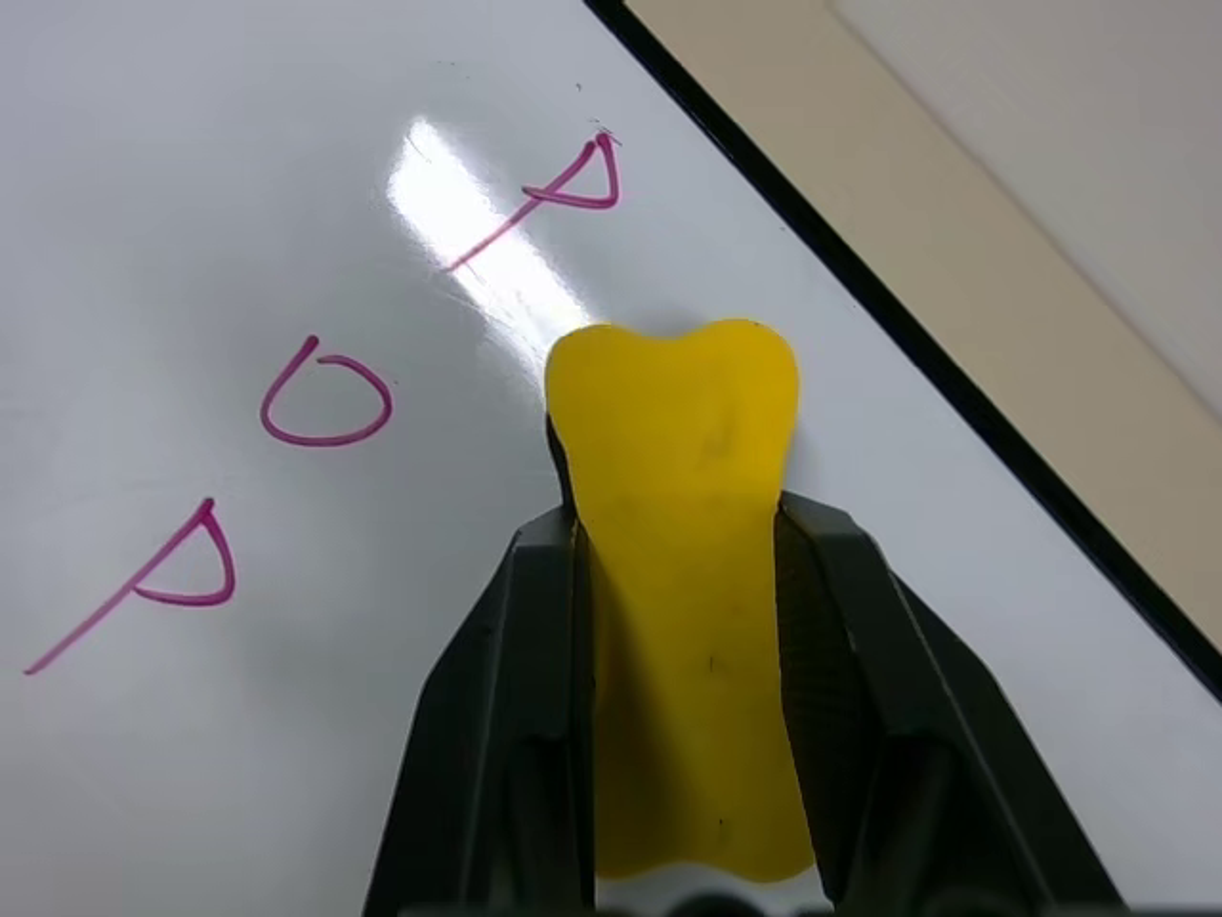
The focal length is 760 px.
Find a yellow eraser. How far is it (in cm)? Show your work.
Pixel: (678, 575)
Edge pixels: (670, 339), (688, 860)
Apparent size = √((688 - 670)² + (860 - 339)²) = 521 px
Actual size ≈ 6.3 cm
Depth = focal length × actual size / apparent size = 760 × 6.3 / 521 = 9.2 cm
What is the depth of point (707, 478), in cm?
9.1
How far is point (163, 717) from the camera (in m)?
0.116
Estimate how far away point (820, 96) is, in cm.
12.8
